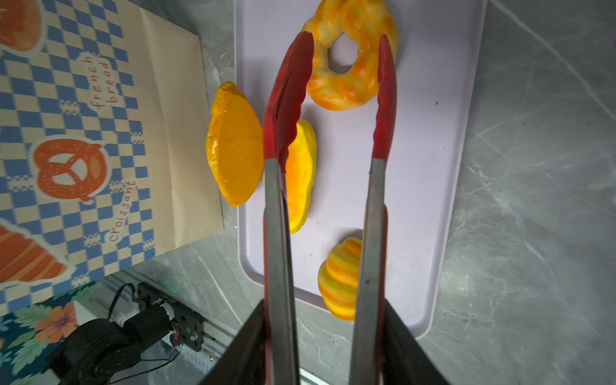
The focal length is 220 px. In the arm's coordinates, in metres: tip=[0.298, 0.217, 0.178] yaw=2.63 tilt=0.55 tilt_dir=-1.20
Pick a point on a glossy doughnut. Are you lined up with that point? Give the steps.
Glossy doughnut: at (360, 18)
Spot straight below the gripper: (319, 308)
Gap right in the picture ≈ -0.021 m (measured in the arm's xy plane; from this camera angle, the point appears right of the landing spot)
Gap up in the picture ≈ 0.181 m
Picture right, in the arm's axes = (cos(yaw), sin(yaw)) = (cos(2.63), sin(2.63)) = (-0.872, 0.490)
Picture up, in the arm's axes = (-sin(yaw), cos(yaw)) = (-0.490, -0.872)
Move = gap right × picture right + gap up × picture up = -0.021 × (-0.872, 0.490) + 0.181 × (-0.490, -0.872) = (-0.070, -0.168) m
Target = tip + move = (0.298, 0.217) + (-0.070, -0.168) = (0.228, 0.049) m
Distance to move = √((-0.070)² + (-0.168)²) = 0.182 m
Lined up (within 0.02 m)? 0.182 ≥ 0.02, so no
